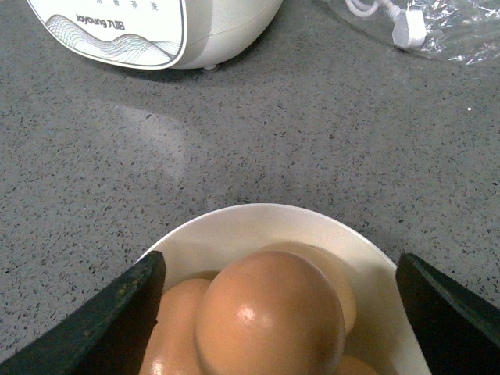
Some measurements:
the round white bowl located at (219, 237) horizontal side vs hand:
left
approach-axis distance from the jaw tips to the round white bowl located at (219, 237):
3 centimeters
